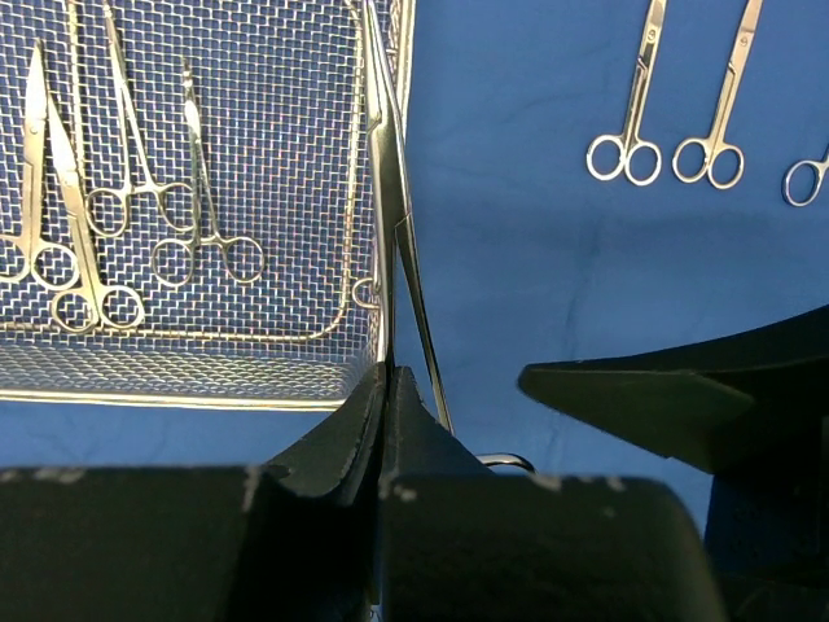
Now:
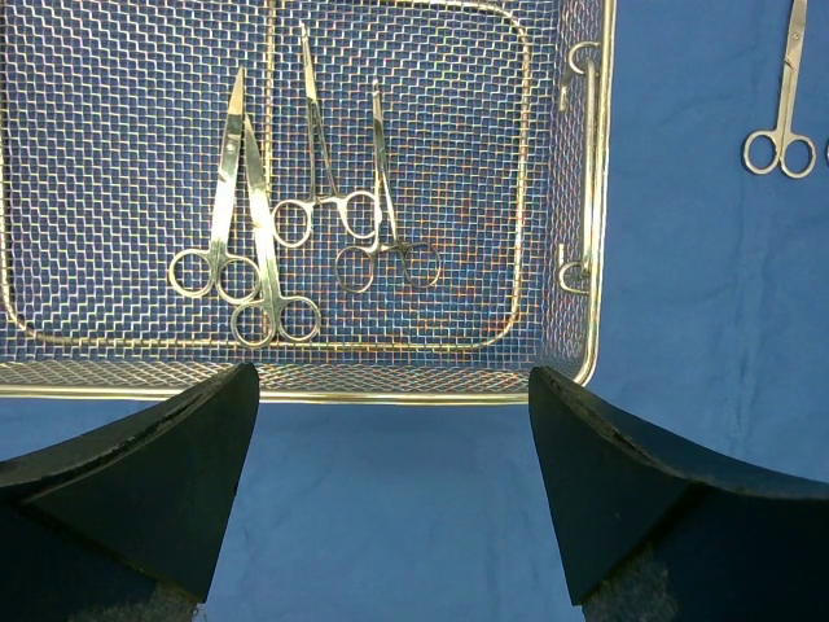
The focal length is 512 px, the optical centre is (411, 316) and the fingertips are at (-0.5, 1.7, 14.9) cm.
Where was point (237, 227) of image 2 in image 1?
[51, 213]
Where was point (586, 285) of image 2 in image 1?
[377, 300]
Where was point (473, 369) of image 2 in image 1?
[297, 362]
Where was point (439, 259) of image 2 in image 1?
[263, 254]
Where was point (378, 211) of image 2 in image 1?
[197, 203]
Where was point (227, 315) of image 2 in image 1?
[47, 301]
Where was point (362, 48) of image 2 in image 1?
[174, 25]
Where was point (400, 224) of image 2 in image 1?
[222, 217]
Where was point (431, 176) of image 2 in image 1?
[255, 169]
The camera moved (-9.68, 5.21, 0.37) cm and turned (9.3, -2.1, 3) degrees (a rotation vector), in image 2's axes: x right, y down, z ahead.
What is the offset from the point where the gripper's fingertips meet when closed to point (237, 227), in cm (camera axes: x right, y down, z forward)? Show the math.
Same point in image 1: (51, 213)
Lens distortion: small
Without the rotation = (51, 213) rotated by (-9.3, 2.1, -3) degrees = (81, 316)
Parallax in x = 81 - 237 = -156 px
Pixels from centre = 81 - 411 = -330 px
Depth = (focal length × move right - pixels from centre × move ahead) / parallax = (512 × (-9.68) - (-330) × 0.37) / (-156) = (-4956.16 - (-122.1)) / (-156) = -4834.06 / (-156) = 31.0 cm
Right of the camera = (x - centre x) × depth / focal length = (237 - 411) × 31.0 / 512 = -10.5 cm
Down from the camera = (y - centre y) × depth / focal length = (227 - 316) × 31.0 / 512 = -5.4 cm
Offset = (right, down, depth) - fingertips = (-10.5, -5.4, 31.0) - (-0.5, 1.7, 14.9) = (-10.0, -7.1, 16.1) cm
Would closing now pinch that exact spot? no
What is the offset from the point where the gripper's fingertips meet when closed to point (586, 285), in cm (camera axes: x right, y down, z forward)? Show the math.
Same point in image 1: (377, 300)
Lens distortion: small
Without the rotation = (377, 300) rotated by (-9.3, 2.1, -3) degrees = (397, 385)
Parallax in x = 397 - 586 = -189 px
Pixels from centre = 397 - 411 = -14 px
Depth = (focal length × move right - pixels from centre × move ahead) / parallax = (512 × (-9.68) - (-14) × 0.37) / (-189) = (-4956.16 - (-5.18)) / (-189) = -4950.98 / (-189) = 26.2 cm
Right of the camera = (x - centre x) × depth / focal length = (586 - 411) × 26.2 / 512 = 9.0 cm
Down from the camera = (y - centre y) × depth / focal length = (285 - 316) × 26.2 / 512 = -1.6 cm
Offset = (right, down, depth) - fingertips = (9.0, -1.6, 26.2) - (-0.5, 1.7, 14.9) = (9.5, -3.3, 11.3) cm
Would closing now pinch that exact spot? no
